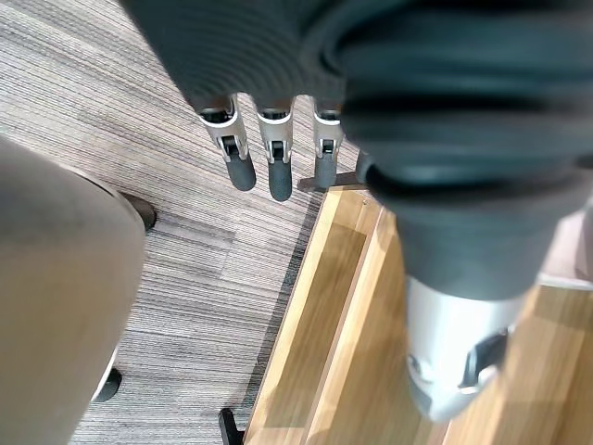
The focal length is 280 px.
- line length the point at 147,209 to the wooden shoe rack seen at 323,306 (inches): 14.2
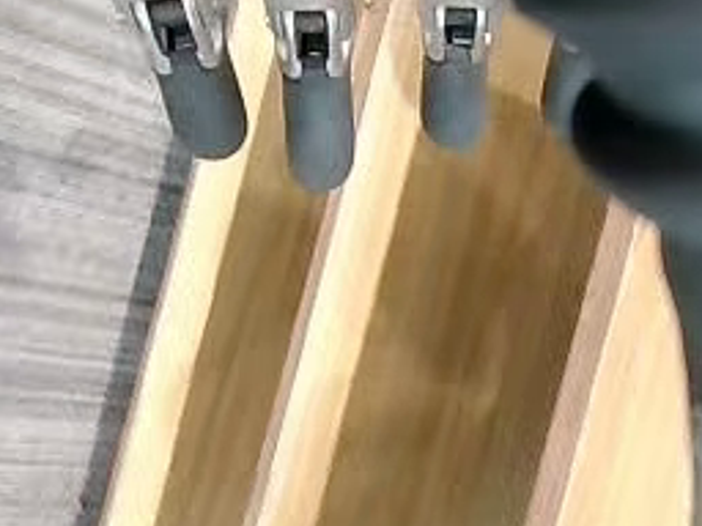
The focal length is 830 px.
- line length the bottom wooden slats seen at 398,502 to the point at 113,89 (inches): 13.6
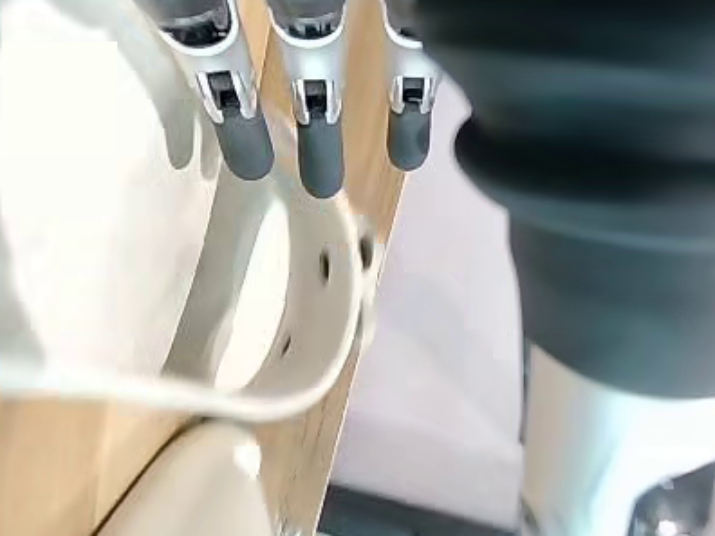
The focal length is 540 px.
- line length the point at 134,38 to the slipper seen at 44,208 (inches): 1.9
